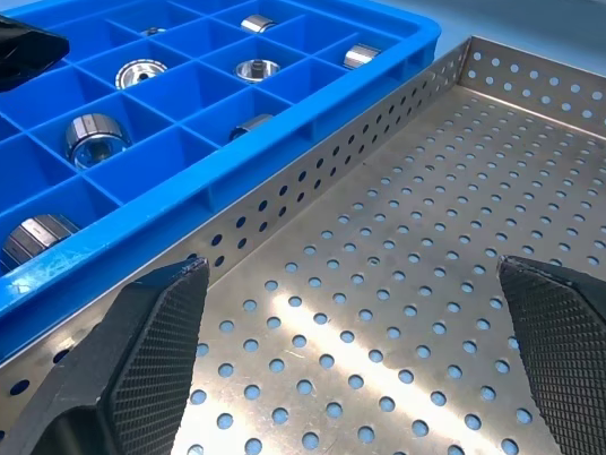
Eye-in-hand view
Question: Please tell me the depth of the surface at <492, 243> as seen from the camera.
Answer: About 10.2 inches

Question: Compute the norm of the vector from the surface at <492, 243> to the surface at <358, 230>.
Answer: About 3.0 inches

Question: distance from camera to the surface at <390, 20>?
Answer: About 14.9 inches

Question: how far is the surface at <120, 76> from the surface at <190, 267> in real life
Answer: About 10.6 inches

Question: Roughly how far is the surface at <29, 186> from the surface at <390, 20> in the actual scene?
Answer: About 11.9 inches

Question: whats closer to the camera the surface at <29, 186> or the surface at <17, 69>
Answer: The surface at <17, 69>

Question: Need depth of the surface at <120, 76> from the camera.
Answer: About 12.4 inches

